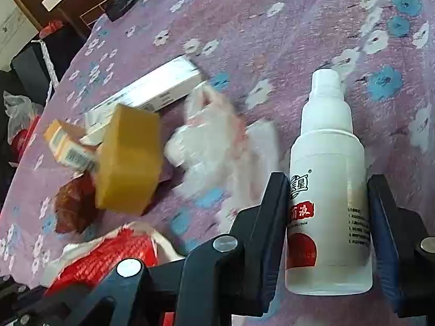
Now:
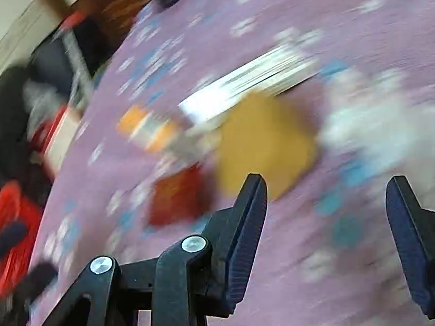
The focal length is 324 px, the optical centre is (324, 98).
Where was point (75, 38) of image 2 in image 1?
[46, 47]
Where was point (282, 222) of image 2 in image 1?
hidden
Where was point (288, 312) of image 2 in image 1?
out of view
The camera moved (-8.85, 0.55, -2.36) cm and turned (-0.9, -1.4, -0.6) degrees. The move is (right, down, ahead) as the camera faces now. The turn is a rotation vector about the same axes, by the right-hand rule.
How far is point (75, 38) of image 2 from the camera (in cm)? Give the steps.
Match in image 1: (46, 47)
Lens distortion: too large to triangulate
Estimated depth ≈ 98.5 cm
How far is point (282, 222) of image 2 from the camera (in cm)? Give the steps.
Match in image 1: hidden, so can't triangulate
Estimated depth ≈ 20.4 cm
